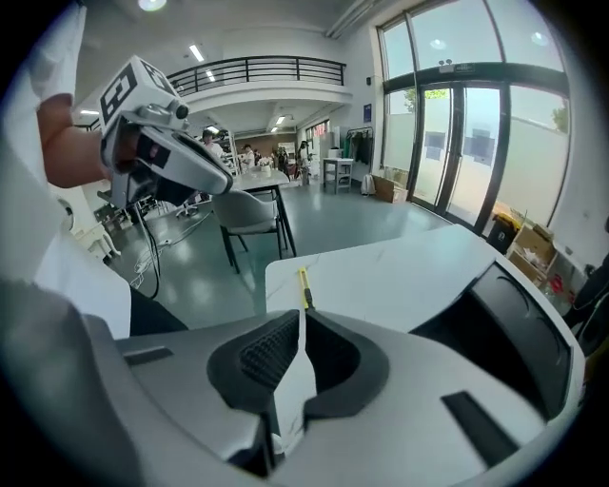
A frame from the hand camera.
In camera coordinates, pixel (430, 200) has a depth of 2.226 m.
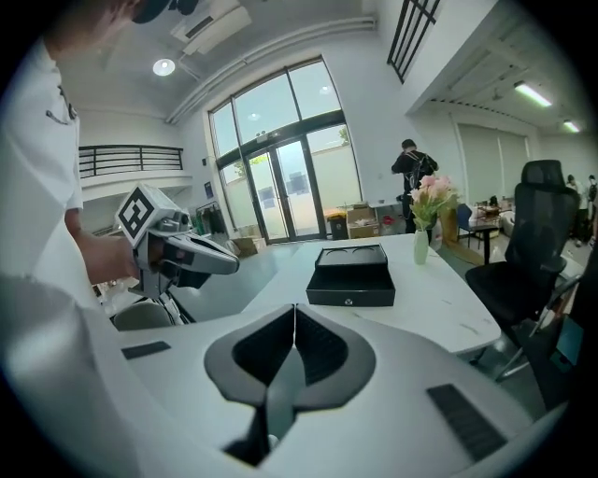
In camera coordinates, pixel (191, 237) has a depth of 0.193 m.
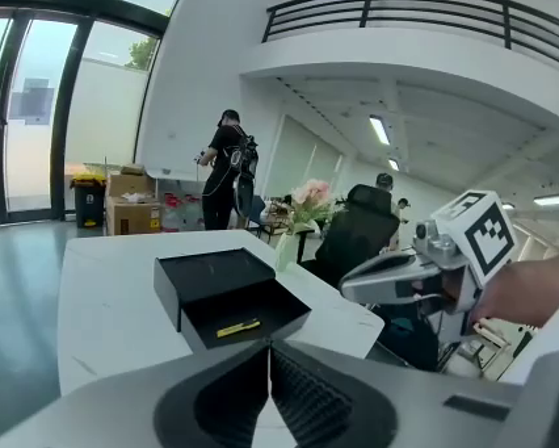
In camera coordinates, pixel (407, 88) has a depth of 2.118 m.
